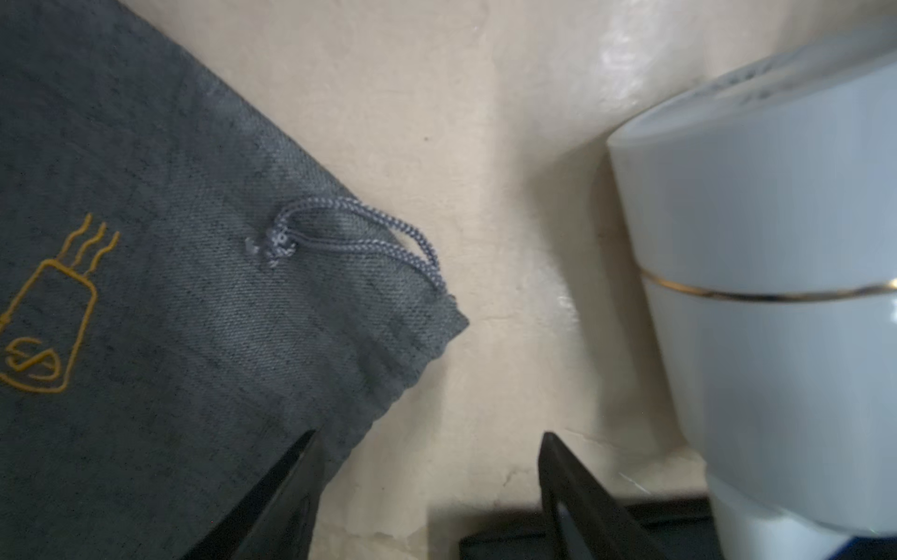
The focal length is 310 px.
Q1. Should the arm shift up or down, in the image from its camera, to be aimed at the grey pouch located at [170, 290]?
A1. Up.

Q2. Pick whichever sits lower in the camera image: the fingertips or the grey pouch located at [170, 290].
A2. The fingertips.

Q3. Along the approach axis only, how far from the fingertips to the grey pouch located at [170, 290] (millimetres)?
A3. 34 millimeters.

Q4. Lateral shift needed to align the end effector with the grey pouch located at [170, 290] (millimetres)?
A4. 93 millimeters left.

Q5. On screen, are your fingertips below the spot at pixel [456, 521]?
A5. No.

